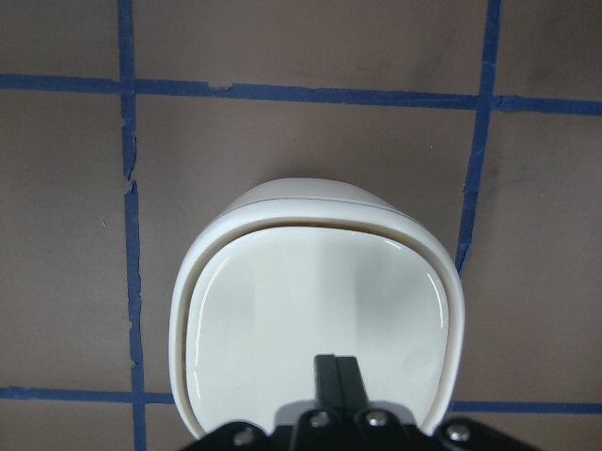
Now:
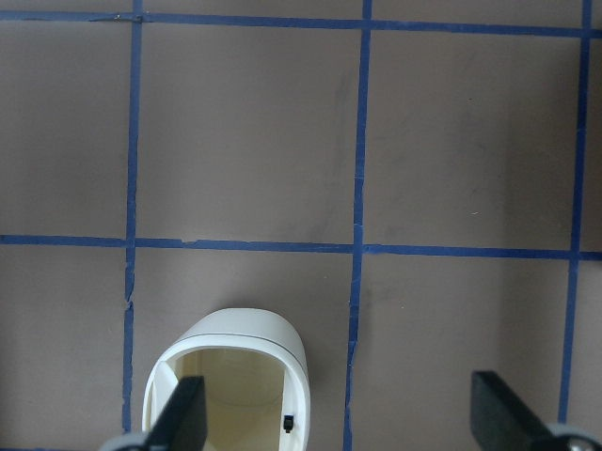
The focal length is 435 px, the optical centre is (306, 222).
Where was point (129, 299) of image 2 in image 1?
[130, 177]
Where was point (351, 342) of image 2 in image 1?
[461, 245]
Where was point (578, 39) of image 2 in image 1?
out of view
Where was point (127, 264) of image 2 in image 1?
[124, 121]
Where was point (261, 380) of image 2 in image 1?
hidden
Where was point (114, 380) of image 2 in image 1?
[114, 295]
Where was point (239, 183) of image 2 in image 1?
out of view
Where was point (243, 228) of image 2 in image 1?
[306, 66]
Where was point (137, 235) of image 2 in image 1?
[138, 74]
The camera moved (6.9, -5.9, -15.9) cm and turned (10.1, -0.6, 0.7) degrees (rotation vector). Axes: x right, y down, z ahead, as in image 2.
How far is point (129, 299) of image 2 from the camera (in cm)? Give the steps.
In image 1: (130, 177)
Lens distortion: small
Corrected for the turn = (130, 177) rotated by (-10.1, 0.6, -0.7) degrees = (136, 256)
Disparity in y = 256 - 299 = -43 px
Pixels from centre = 256 - 222 = 34 px
Depth = (focal length * move down - pixels from centre * move ahead) / disparity = (435 * (-5.9) - 34 * (-15.9)) / (-43) = (-2566.5 - (-540.6)) / (-43) = -2025.9 / (-43) = 47.1 cm
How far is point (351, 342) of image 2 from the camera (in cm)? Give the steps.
In image 1: (461, 245)
Lens distortion: small
Corrected for the turn = (461, 245) rotated by (-10.1, 0.6, -0.7) degrees = (471, 322)
Disparity in x = 471 - 351 = 120 px
Pixels from centre = 471 - 306 = 165 px
Depth = (focal length * move right - pixels from centre * move ahead) / disparity = (435 * 6.9 - 165 * (-15.9)) / 120 = (3001.5 - (-2623.5)) / 120 = 5625 / 120 = 46.9 cm
